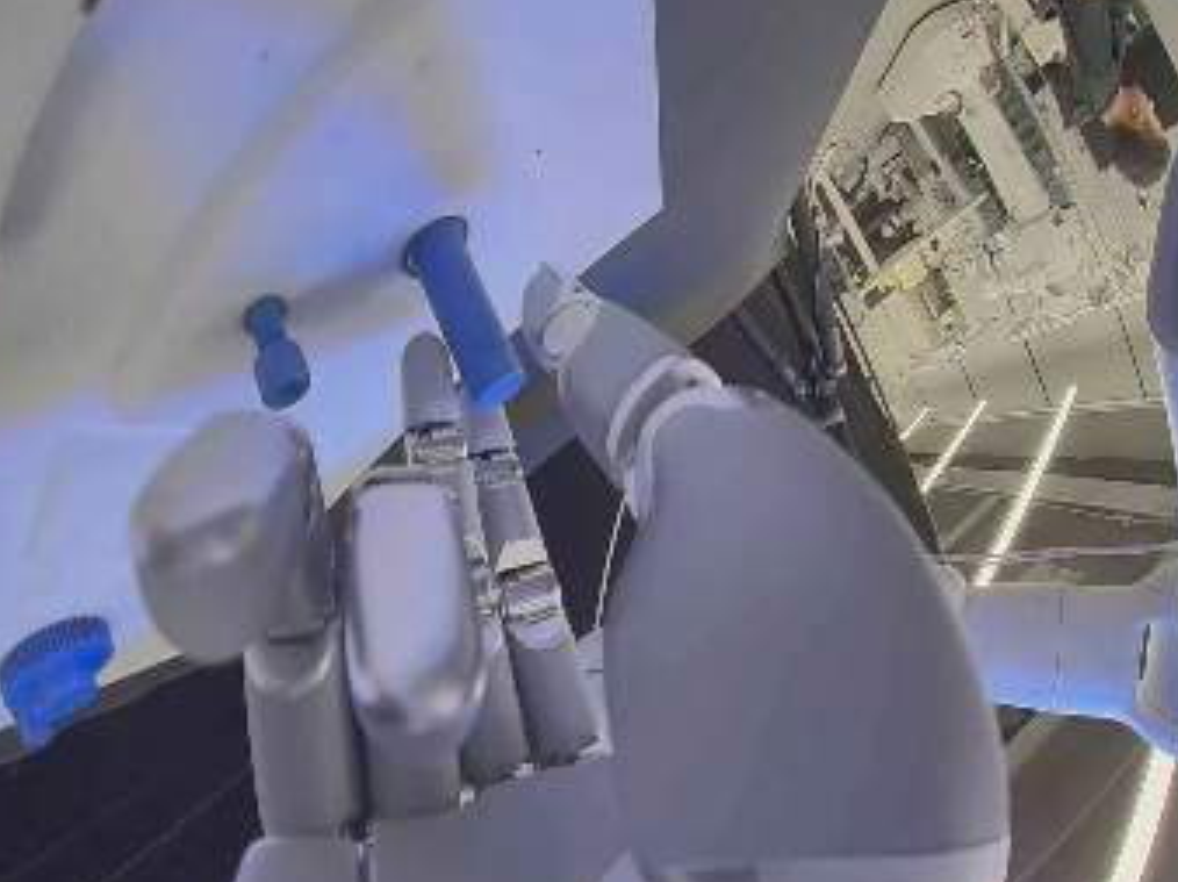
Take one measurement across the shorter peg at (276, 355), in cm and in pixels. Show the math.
Real size: about 2.3 cm
Edges: (260, 297), (290, 405)
Size in the image = sqrt((290 - 260)^2 + (405 - 297)^2) = 112 px
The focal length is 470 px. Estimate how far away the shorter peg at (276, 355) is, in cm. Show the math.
Distance = focal length * real size / size in the image = 470 * 2.3 / 112 = 9.7 cm
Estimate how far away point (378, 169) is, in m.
0.092
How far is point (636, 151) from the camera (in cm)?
16.2
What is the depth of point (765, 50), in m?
0.151
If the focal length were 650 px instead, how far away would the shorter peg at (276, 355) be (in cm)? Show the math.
Distance = focal length * real size / size in the image = 650 * 2.3 / 112 = 13.3 cm
